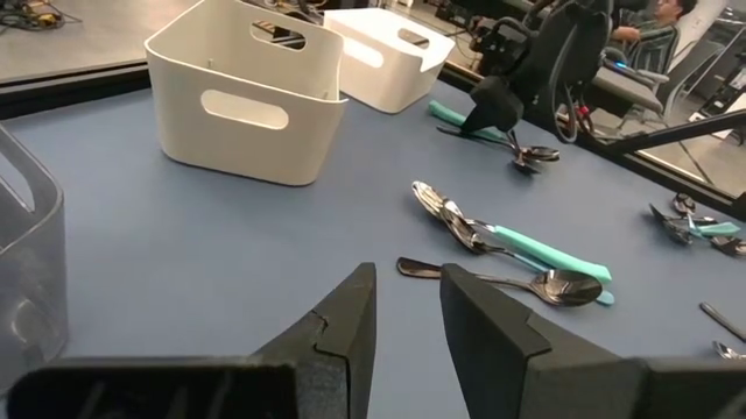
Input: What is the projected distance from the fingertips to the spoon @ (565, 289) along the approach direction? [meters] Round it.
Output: 0.17
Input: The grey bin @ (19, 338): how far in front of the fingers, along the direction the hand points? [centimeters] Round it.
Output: 2
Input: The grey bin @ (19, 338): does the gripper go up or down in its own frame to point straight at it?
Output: down
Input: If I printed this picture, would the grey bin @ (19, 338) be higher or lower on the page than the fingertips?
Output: Lower.
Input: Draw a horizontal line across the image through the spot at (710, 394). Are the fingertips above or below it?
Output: Above.
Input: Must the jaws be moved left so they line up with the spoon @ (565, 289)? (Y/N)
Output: N.
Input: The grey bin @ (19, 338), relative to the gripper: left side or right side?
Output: left
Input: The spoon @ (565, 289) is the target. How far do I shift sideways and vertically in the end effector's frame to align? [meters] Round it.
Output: 0.14 to the right, then 0.11 down
